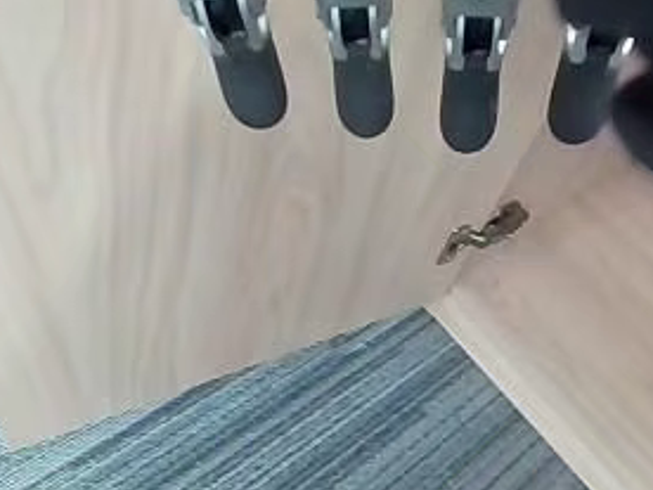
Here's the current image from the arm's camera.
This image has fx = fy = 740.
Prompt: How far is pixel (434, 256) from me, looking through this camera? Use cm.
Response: Roughly 66.4 centimetres from the viewpoint.

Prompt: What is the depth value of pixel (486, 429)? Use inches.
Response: That's 26.4 inches.

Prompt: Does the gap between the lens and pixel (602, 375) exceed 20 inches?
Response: yes

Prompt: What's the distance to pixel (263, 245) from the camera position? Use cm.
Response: It's 50.6 centimetres away.

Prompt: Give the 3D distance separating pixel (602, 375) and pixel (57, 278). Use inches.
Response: Straight line: 18.3 inches.

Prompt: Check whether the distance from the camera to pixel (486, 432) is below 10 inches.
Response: no

